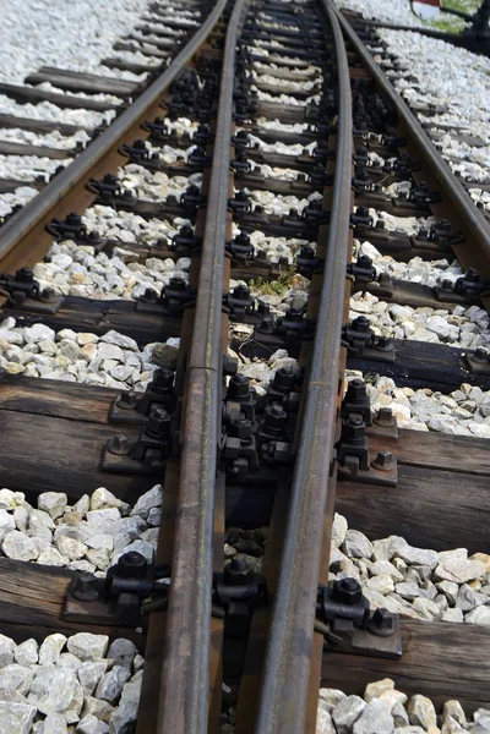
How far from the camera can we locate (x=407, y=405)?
3.31 meters

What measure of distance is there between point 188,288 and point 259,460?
1244 mm

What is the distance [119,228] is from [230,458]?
2373 millimetres

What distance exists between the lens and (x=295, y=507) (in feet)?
7.52

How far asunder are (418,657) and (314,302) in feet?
6.19

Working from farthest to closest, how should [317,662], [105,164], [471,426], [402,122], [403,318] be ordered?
[402,122] > [105,164] > [403,318] > [471,426] > [317,662]

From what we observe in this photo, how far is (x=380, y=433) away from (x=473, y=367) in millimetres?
761

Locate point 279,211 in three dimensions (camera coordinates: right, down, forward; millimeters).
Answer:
(190, -850, 5273)

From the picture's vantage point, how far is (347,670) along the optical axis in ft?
7.05

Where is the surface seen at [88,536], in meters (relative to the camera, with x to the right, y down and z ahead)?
(-0.40, 0.44, 2.51)

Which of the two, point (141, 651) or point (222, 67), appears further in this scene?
point (222, 67)

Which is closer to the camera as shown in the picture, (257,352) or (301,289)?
(257,352)

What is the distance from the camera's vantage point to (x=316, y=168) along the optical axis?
5738 mm

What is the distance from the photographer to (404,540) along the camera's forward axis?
2645 millimetres

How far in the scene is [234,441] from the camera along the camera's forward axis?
8.60 feet

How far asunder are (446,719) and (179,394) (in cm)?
128

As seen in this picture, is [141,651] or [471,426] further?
[471,426]

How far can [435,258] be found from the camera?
4.87 meters

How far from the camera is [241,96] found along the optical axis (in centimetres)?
721

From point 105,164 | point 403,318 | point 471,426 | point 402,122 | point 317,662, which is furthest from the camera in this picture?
point 402,122

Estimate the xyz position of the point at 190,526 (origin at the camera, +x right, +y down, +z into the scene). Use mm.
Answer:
(-123, 361, 2188)

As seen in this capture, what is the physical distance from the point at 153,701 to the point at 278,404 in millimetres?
1182

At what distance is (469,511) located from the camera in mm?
2725
